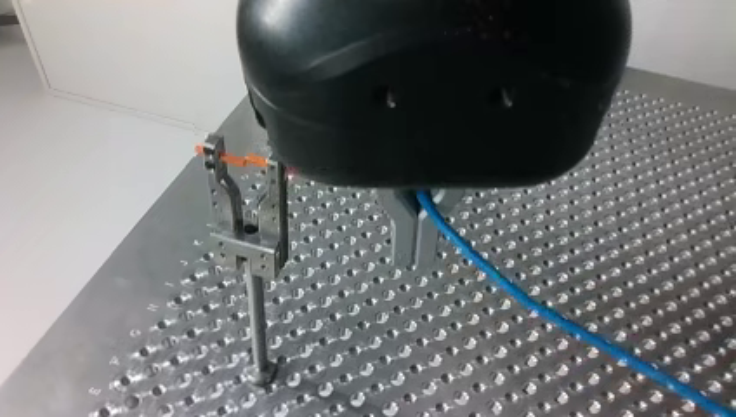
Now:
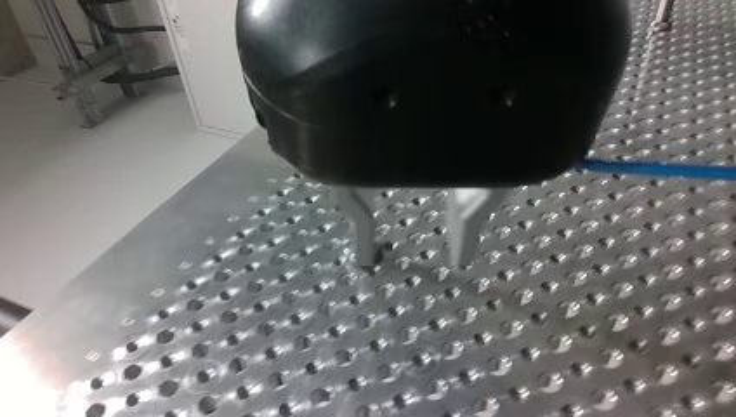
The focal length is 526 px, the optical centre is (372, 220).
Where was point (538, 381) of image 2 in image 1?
out of view
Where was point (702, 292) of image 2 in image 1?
[515, 397]
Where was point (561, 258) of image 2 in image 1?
[419, 367]
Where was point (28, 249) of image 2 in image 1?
out of view
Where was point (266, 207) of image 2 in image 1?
[167, 317]
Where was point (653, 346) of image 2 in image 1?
out of view
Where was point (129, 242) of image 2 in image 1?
[32, 363]
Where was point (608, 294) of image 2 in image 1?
[451, 403]
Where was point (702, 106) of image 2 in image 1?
[530, 204]
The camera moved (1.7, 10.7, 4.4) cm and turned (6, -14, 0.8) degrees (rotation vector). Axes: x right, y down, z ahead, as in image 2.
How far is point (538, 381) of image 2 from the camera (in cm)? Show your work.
Match in image 1: out of view, so can't triangulate
Depth by eye ≈ 20.8 cm
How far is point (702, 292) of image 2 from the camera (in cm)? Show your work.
Match in image 1: (515, 397)
Lens distortion: small
Corrected for the turn = (515, 397) rotated by (-6, 14, -0.8) degrees = (680, 481)
Parallax in y = 481 − 292 = 189 px
Pixels from centre = 481 − 220 = 261 px
Depth = (focal length × move down − pixels from centre × move ahead) / parallax = (526 × 10.7 − 261 × 4.4) / 189 = (5628.2 − 1148.4) / 189 = 4479.8 / 189 = 23.7 cm
